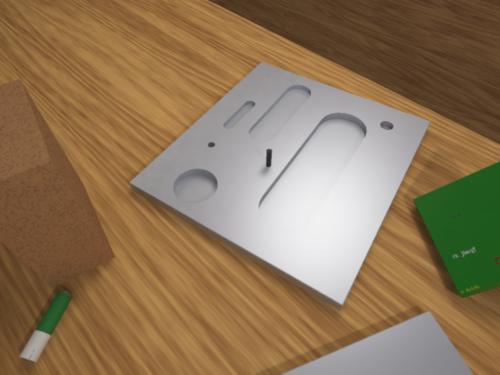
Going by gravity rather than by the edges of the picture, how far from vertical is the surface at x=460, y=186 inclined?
about 52 degrees

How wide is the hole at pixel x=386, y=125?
about 13 millimeters

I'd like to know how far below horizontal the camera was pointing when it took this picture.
about 52 degrees

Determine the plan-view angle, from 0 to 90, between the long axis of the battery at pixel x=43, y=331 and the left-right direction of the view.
about 77 degrees

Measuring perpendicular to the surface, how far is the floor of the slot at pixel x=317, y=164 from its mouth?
about 8 millimeters

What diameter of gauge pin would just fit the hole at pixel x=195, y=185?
about 38 millimeters

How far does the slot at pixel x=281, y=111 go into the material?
about 5 millimeters

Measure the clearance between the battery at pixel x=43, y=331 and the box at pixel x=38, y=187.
about 8 millimeters

